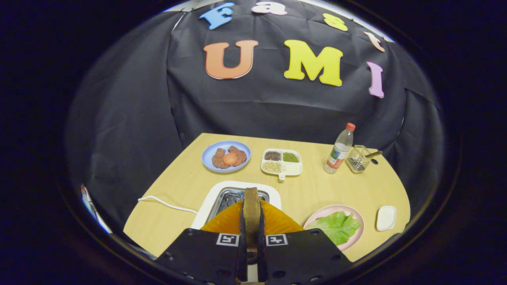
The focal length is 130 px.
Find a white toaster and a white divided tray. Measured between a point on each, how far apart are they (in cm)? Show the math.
White toaster: pixel (210, 200), depth: about 18.2 cm
White divided tray: pixel (295, 169), depth: about 45.4 cm
Difference in the image plane: about 21.9 cm
Depth difference = 45.4 - 18.2 = 27.2 cm
Total distance = sqrt(difference in the image plane^2 + depth difference^2) = sqrt(21.9^2 + 27.2^2) = 34.9 cm
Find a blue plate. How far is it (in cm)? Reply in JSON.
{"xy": [208, 156], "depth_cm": 50.0}
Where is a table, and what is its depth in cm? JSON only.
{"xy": [305, 194], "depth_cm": 36.3}
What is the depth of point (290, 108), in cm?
67.9
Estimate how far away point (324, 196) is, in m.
0.347
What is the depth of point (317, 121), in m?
0.703
